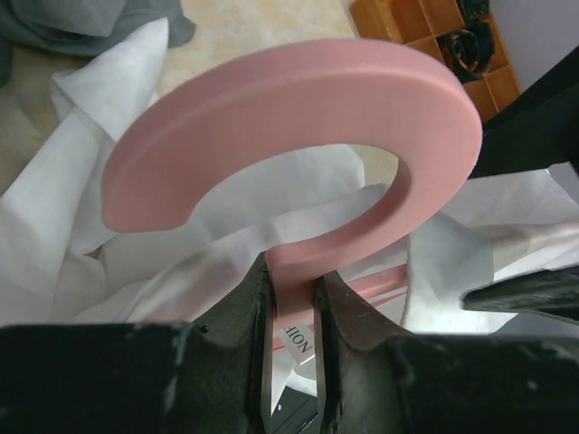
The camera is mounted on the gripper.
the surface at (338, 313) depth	86 mm
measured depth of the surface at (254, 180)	420 mm
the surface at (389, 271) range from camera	152 mm
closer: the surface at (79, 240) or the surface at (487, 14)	the surface at (79, 240)
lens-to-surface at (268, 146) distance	62 mm
